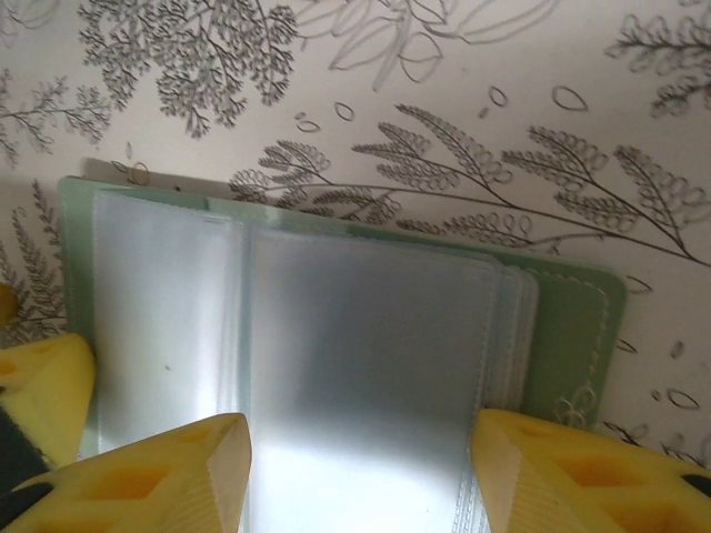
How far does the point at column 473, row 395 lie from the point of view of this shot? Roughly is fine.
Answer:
Approx. 10 cm
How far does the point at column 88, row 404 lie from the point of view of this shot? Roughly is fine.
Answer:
Approx. 14 cm
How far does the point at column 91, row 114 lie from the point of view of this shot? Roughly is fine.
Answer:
Approx. 14 cm
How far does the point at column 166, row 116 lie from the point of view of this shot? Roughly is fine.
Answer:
Approx. 13 cm
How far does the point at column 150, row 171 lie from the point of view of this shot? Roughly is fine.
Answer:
Approx. 13 cm
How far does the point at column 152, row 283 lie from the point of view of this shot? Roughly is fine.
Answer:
Approx. 13 cm
